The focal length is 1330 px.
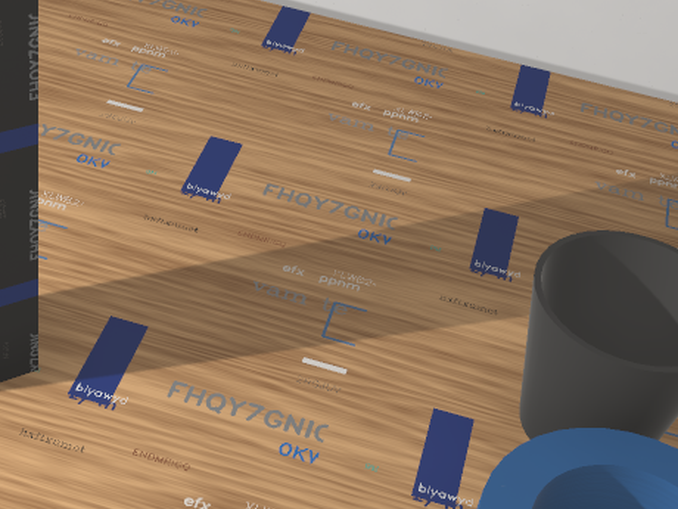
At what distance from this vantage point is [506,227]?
2.315 feet

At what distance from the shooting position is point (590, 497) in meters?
0.537

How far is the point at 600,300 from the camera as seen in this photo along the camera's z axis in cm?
60.3

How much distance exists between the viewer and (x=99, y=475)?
54.1 cm
